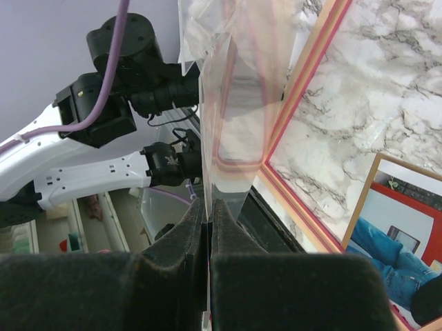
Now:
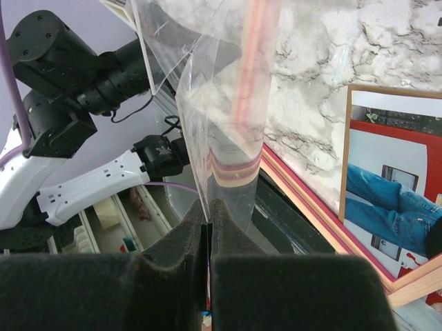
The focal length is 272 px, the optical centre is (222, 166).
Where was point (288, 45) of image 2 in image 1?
[328, 105]
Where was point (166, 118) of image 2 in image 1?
[175, 130]
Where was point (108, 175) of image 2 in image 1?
[112, 171]
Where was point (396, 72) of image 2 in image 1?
[421, 155]
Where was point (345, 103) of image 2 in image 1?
[369, 166]
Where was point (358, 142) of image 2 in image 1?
[374, 201]
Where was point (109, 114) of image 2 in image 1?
[147, 117]
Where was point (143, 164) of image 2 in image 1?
[149, 169]
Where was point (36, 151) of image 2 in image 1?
[74, 134]
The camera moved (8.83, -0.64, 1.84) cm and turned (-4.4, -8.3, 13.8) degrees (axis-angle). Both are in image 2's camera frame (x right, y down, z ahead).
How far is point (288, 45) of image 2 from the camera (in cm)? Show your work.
In image 1: (328, 105)
Lens distortion: small
Without the rotation = (328, 105) rotated by (4.4, 8.3, -13.8) degrees = (357, 47)
Parallax in x = 357 − 288 = 69 px
Pixels from centre = 357 − 222 = 135 px
Depth = (focal length × move right − pixels from centre × move ahead) ÷ parallax = (272 × 8.83 − 135 × 1.84) ÷ 69 = (2401.76 − 248.4) ÷ 69 = 2153.36 ÷ 69 = 31.2 cm
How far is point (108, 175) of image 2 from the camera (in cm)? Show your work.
In image 1: (112, 171)
Lens distortion: small
Without the rotation = (112, 171) rotated by (4.4, 8.3, -13.8) degrees = (157, 171)
Parallax in x = 157 − 108 = 49 px
Pixels from centre = 157 − 222 = -65 px
Depth = (focal length × move right − pixels from centre × move ahead) ÷ parallax = (272 × 8.83 − (-65) × 1.84) ÷ 49 = (2401.76 − (-119.6)) ÷ 49 = 2521.36 ÷ 49 = 51.5 cm
